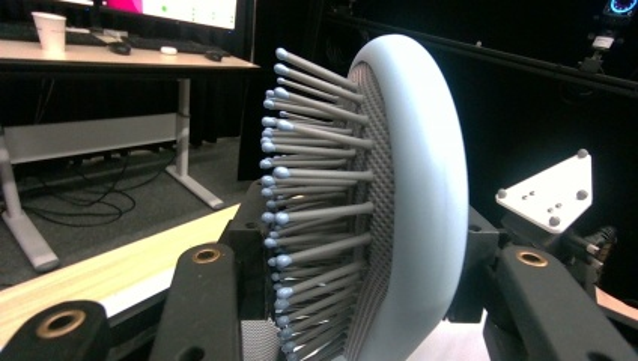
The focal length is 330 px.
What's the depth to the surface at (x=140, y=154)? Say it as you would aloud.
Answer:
seven feet
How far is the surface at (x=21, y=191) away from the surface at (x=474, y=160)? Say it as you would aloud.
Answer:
six feet
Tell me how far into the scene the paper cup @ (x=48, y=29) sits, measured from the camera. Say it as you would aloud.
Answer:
three feet
